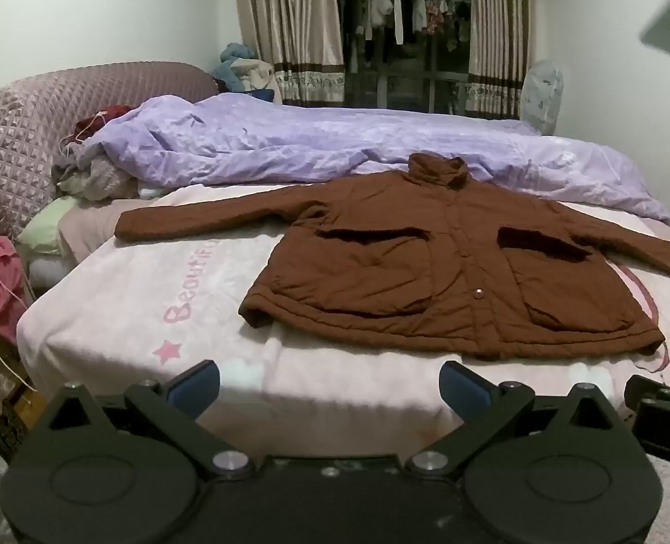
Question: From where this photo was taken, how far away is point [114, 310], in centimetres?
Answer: 41.3 cm.

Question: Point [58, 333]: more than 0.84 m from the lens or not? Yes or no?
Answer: No.

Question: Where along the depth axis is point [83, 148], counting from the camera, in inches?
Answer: 35.2 in.

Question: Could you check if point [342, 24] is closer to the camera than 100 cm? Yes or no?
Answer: No.

